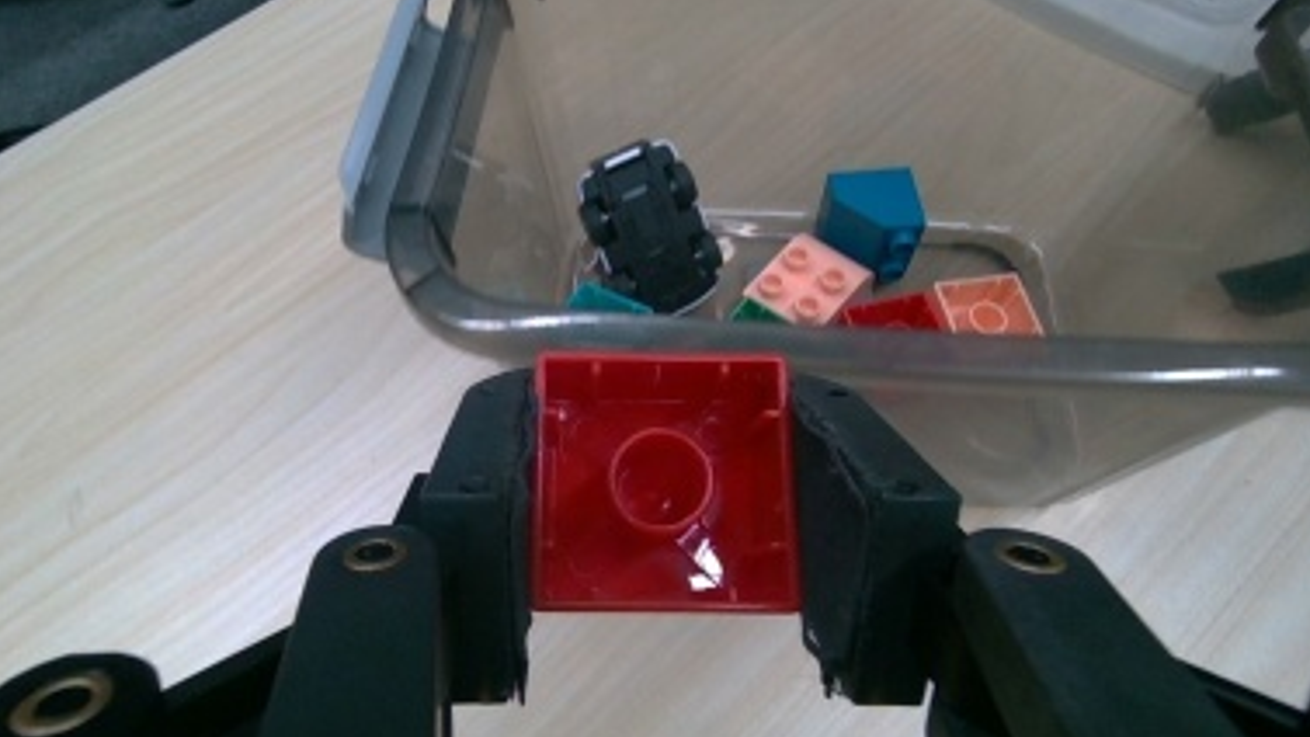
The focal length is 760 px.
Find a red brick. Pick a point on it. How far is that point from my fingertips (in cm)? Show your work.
Where the fingertips would meet: pixel (658, 439), depth: about 11.2 cm
Red brick: pixel (661, 484), depth: about 10.4 cm
Ahead = object depth - fingertip depth = 10.4 - 11.2 = -0.8 cm
Right of the fingertips: about 0.0 cm
Down from the fingertips: about 0.6 cm
Total distance = sqrt(ahead^2 + right^2 + down^2) = sqrt((-0.8)^2 + 0.0^2 + 0.6^2) = 1.0 cm
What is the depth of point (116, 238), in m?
0.356
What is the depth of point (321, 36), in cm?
41.1
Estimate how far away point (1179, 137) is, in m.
0.331
